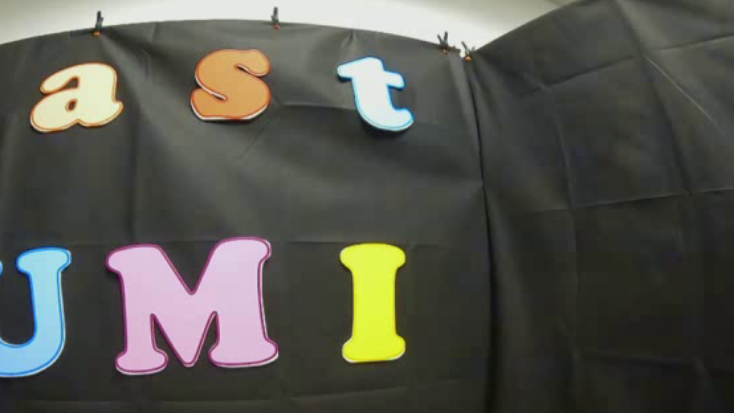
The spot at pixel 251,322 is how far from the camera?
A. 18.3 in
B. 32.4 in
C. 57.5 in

B

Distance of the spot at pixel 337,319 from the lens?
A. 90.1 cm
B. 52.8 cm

A

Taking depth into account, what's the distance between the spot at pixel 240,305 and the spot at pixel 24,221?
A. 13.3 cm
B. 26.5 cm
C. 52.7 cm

C

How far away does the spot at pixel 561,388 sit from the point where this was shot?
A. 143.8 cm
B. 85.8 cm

B

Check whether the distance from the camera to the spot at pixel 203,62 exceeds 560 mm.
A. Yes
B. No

A

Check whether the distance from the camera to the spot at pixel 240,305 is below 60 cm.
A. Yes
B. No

B

